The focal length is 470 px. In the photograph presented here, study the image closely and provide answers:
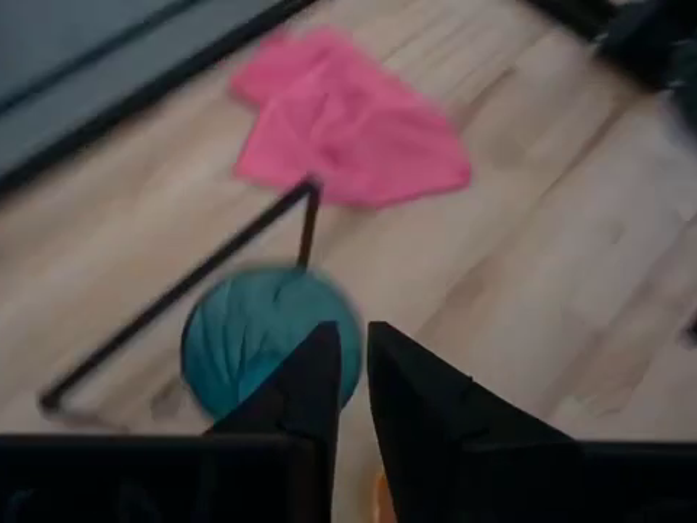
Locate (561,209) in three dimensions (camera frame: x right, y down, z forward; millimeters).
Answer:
(239, -58, 552)

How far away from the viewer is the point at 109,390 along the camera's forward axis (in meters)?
0.396

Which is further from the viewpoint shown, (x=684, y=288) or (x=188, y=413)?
(x=684, y=288)

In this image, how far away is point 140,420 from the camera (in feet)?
1.262

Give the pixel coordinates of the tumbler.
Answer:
(256, 337)

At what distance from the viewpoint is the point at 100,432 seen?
0.381m

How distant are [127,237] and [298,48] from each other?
1.049 ft

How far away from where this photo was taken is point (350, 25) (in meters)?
0.626

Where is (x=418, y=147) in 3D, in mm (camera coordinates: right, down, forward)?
(78, -129, 542)

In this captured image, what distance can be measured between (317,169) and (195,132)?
14.8 cm

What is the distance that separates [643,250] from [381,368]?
0.558m

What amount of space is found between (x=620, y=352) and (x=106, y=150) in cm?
57.6

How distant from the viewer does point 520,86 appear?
2.049 ft

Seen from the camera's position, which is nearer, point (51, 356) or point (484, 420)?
point (484, 420)

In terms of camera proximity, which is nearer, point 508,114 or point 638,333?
point 638,333

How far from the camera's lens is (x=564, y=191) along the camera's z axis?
563mm

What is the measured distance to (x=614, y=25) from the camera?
0.648 m

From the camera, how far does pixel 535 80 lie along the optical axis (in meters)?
0.632
